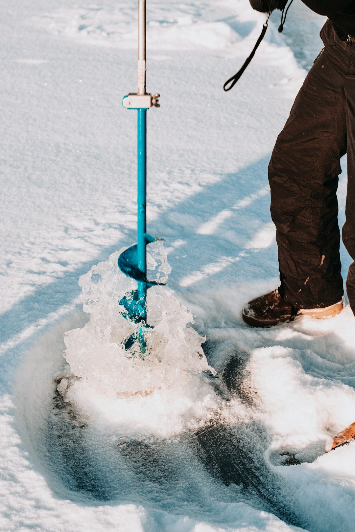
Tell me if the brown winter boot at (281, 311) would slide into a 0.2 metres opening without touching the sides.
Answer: Yes.
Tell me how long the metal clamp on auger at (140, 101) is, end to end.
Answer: Roughly 0.09 metres.
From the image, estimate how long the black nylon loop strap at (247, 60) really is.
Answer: Roughly 0.26 metres.
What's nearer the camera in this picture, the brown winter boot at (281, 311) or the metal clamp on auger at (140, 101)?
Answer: The metal clamp on auger.
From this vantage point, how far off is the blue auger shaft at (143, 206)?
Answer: Roughly 2.15 metres.
